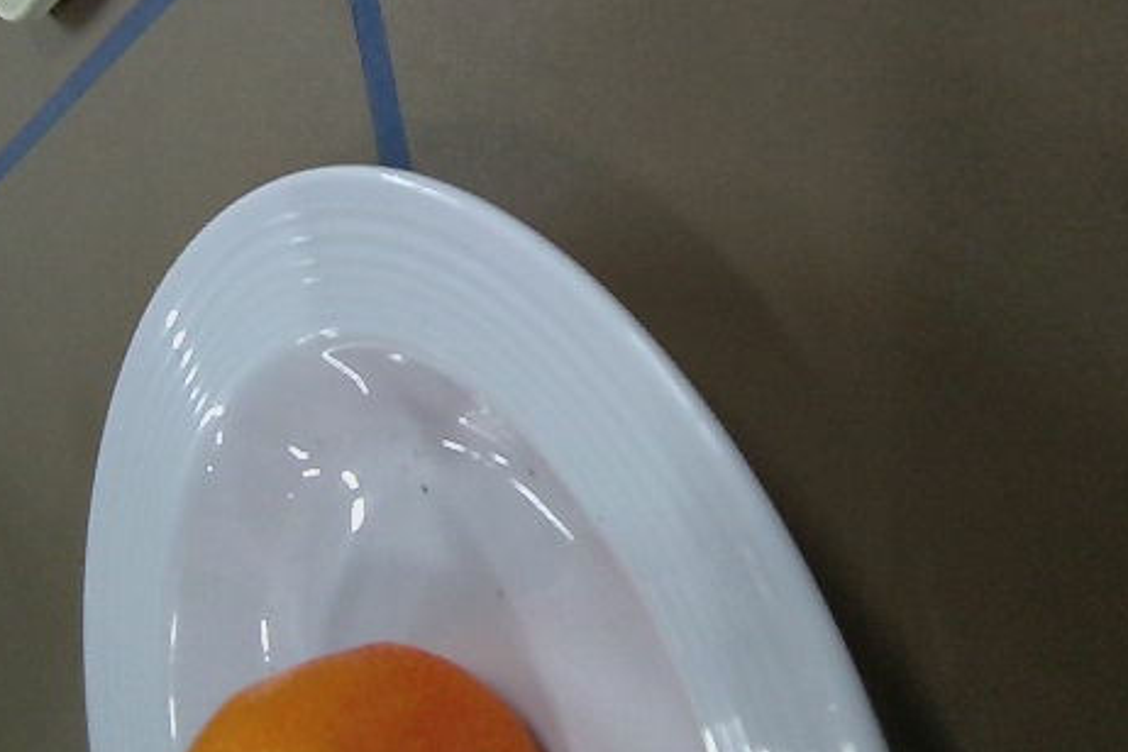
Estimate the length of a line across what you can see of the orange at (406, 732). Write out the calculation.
True size: about 5.6 cm
Opposite edges: (201, 732), (533, 732)
Apparent size = 533 - 201 = 332 px
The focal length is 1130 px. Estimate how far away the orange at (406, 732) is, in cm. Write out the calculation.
Distance from the camera = focal length * true size / apparent size = 1130 * 5.6 / 332 = 19.1 cm
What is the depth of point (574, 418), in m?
0.153
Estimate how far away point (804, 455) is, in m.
0.167
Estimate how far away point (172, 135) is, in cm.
32.2
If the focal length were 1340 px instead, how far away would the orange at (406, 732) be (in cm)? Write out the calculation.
Distance from the camera = focal length * true size / apparent size = 1340 * 5.6 / 332 = 22.6 cm
